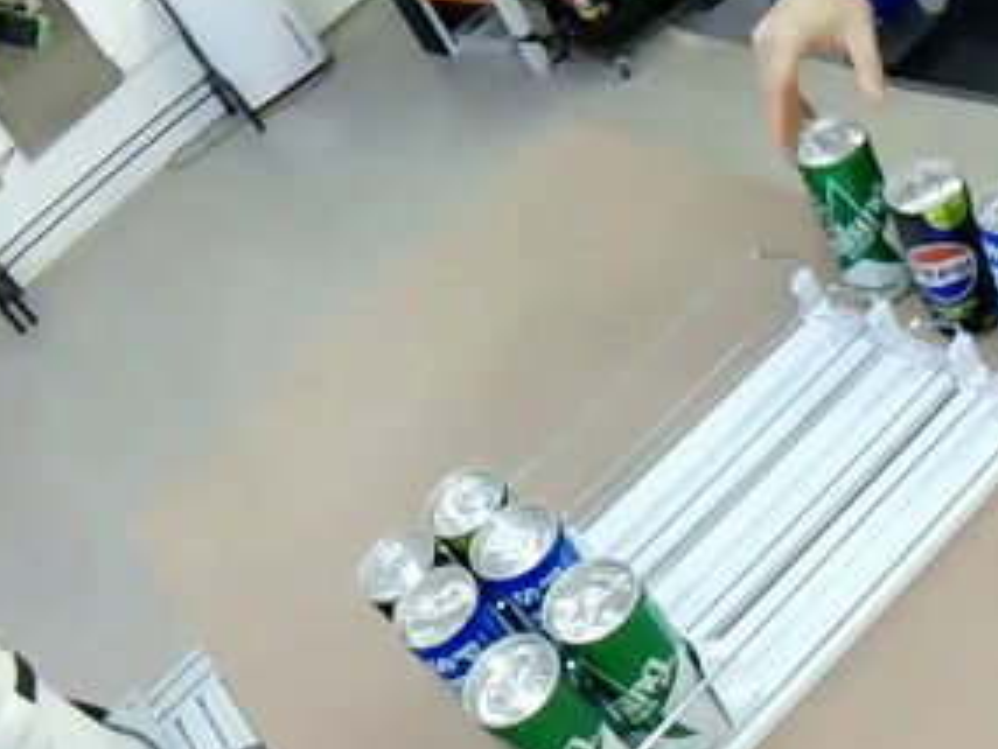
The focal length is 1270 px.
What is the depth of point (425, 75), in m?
3.715
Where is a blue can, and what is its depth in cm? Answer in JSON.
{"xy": [449, 621], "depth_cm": 64.7}
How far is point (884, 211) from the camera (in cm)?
83.3
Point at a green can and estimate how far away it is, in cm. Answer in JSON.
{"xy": [838, 162], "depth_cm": 80.1}
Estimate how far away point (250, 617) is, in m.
0.948
